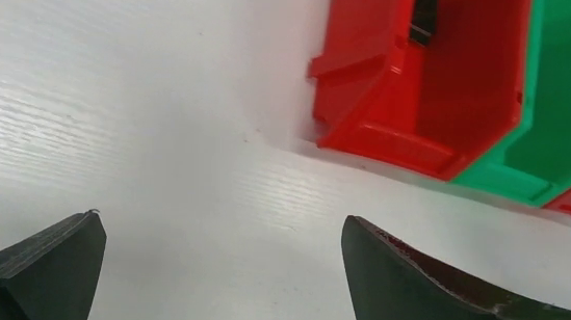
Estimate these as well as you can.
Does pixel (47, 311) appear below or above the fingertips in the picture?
below
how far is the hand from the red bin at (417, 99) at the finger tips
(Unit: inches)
10.5in
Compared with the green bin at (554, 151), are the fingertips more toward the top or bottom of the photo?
bottom
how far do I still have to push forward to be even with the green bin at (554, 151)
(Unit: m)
0.172m
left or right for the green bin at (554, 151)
right
